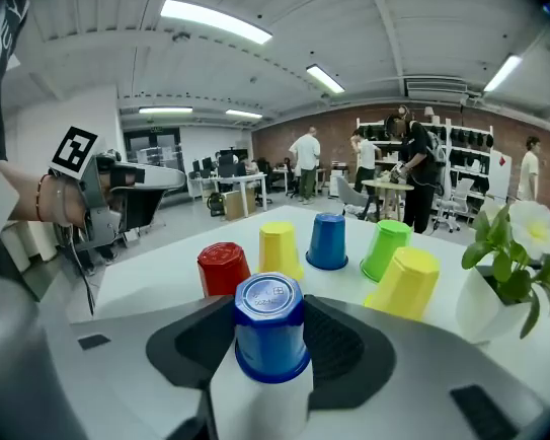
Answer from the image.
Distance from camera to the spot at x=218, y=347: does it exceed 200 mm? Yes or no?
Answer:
No
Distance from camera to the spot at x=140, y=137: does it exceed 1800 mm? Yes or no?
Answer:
Yes
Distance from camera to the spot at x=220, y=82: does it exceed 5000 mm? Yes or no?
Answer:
No
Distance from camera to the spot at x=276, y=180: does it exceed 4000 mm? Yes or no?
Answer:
Yes
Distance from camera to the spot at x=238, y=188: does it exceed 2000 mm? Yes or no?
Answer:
Yes
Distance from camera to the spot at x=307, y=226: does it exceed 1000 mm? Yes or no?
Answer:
No
